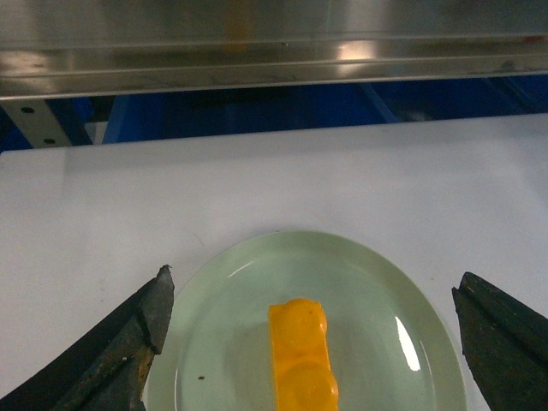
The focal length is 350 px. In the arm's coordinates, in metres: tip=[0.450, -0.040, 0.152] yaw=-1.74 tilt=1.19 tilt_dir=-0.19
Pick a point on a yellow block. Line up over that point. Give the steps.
Yellow block: pixel (305, 383)
Spot straight below the gripper: (297, 365)
Gap right in the image ≈ 0.003 m
Gap up in the image ≈ -0.008 m
Image right, in the arm's axes = (cos(yaw), sin(yaw)) = (cos(-1.74), sin(-1.74)) = (-0.168, -0.986)
Image up, in the arm's axes = (-sin(yaw), cos(yaw)) = (0.986, -0.168)
Move = gap right * image right + gap up * image up = 0.003 * (-0.168, -0.986) + (-0.008) * (0.986, -0.168) = (-0.008, -0.002) m
Target = tip + move = (0.450, -0.040) + (-0.008, -0.002) = (0.442, -0.042) m
Distance to move = sqrt((-0.008)^2 + (-0.002)^2) = 0.008 m
Lined up before the move (within 0.02 m)? 0.008 < 0.02, so yes
